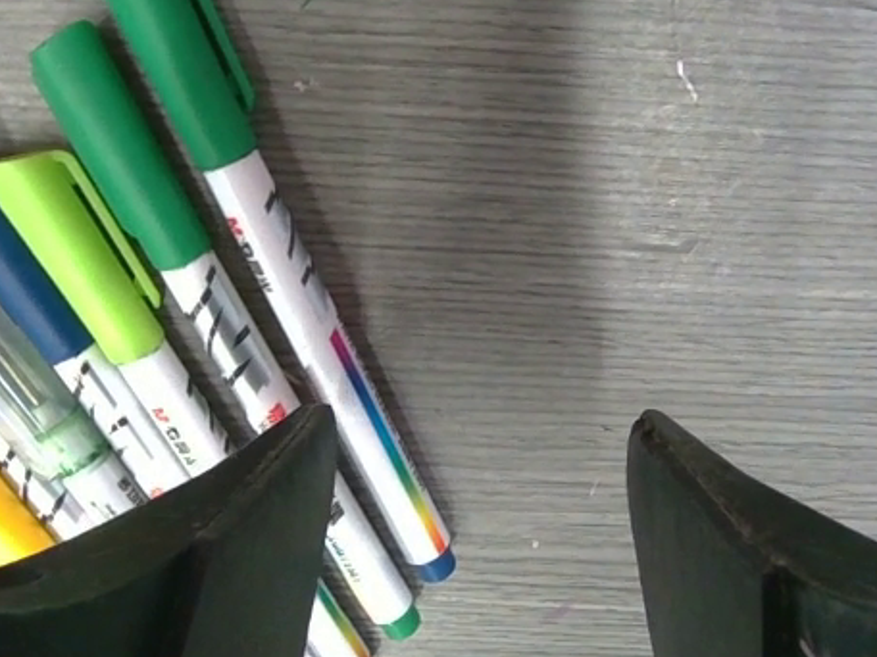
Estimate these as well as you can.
1. Is the green pen cap at pixel <79, 83>'s width bigger than 3 cm? Reply YES or NO.
NO
2. The green pen cap at pixel <79, 83> — real length (centimeters)?
about 4.1 cm
